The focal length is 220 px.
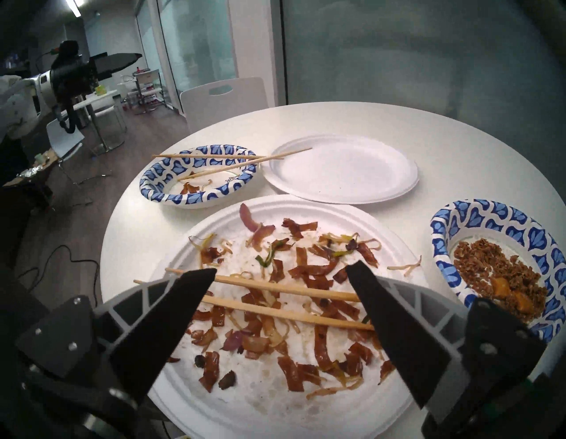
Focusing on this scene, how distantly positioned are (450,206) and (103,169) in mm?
3161

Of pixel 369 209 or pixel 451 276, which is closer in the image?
pixel 451 276

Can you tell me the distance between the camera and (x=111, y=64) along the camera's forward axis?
287mm

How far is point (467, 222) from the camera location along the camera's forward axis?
22.0 cm

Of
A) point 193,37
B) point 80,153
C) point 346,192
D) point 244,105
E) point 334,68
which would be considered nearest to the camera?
point 346,192

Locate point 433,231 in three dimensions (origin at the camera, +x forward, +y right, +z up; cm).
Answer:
(19.2, 14.6, -1.7)

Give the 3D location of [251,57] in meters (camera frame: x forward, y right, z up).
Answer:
(1.276, -0.181, 0.994)

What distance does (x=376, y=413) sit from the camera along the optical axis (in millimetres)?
107

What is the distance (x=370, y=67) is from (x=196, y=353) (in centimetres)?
103.4

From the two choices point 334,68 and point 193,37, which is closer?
point 334,68

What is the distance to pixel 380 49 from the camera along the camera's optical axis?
714 millimetres

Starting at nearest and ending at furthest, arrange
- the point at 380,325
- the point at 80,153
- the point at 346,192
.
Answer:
the point at 380,325 → the point at 346,192 → the point at 80,153

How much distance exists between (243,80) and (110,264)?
1.12 metres

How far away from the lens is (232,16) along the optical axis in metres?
1.22

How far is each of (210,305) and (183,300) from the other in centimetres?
12.5

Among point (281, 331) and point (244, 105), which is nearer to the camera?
point (281, 331)

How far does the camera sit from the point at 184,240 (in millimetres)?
237

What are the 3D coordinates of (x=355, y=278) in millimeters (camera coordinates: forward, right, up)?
(98, 35, -30)

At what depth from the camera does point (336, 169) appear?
1.212 feet

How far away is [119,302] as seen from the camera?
2.65 inches

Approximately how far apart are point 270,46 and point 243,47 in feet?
1.10

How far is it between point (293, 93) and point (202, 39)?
4.563 feet

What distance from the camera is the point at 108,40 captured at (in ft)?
11.72
